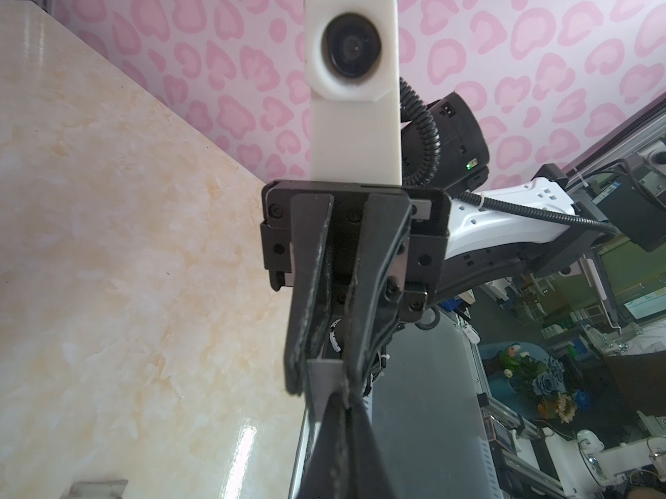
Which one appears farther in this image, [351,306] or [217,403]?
[217,403]

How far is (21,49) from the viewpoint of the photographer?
17.62 inches

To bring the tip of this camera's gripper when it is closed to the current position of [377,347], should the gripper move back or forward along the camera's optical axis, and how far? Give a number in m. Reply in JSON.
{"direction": "forward", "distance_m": 0.020}

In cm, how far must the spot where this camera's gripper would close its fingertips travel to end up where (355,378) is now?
2.1

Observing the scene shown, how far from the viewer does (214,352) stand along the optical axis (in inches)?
15.13

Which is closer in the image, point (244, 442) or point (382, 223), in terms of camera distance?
point (382, 223)

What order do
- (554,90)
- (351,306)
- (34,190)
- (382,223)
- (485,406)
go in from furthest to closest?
(485,406) → (554,90) → (34,190) → (382,223) → (351,306)

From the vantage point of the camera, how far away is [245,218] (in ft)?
1.824

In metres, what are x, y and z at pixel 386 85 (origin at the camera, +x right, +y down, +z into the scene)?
(0.020, -0.059, 0.106)

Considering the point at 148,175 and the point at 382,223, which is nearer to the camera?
the point at 382,223

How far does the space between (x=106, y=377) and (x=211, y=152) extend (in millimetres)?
430

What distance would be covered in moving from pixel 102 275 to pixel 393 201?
1.258ft

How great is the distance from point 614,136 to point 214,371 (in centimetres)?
80.7

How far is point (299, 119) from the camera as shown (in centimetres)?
62.8

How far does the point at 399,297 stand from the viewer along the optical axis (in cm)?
14.2

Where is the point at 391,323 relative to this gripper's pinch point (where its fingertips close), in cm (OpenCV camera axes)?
(2.5, -1.7, 4.1)

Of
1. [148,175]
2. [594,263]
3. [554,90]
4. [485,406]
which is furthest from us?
[485,406]

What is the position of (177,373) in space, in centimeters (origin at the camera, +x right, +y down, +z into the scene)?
(-18.5, 13.9, 34.4)

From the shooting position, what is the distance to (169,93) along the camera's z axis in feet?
2.073

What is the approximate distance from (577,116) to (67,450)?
2.868ft

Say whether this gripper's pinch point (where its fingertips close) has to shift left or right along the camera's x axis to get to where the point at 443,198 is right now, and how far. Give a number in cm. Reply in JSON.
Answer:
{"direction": "right", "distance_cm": 5.4}

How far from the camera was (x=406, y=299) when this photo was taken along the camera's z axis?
15.2 centimetres

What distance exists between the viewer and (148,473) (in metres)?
0.283

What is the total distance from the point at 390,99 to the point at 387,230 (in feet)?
0.180

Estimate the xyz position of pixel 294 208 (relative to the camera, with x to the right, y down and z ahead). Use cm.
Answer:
(-1.7, -1.7, 12.6)

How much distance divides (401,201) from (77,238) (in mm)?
415

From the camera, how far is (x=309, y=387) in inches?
3.45
